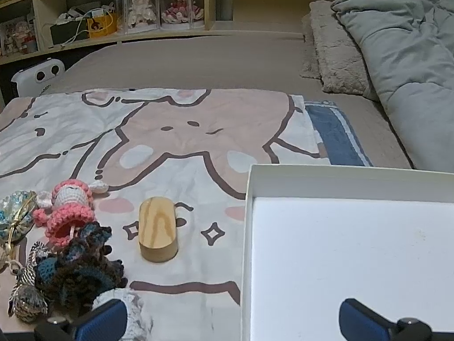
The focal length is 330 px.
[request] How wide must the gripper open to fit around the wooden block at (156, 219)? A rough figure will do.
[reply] 4cm
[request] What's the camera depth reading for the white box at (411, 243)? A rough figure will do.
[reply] 37cm
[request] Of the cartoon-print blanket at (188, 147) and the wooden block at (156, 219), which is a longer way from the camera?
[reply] the cartoon-print blanket
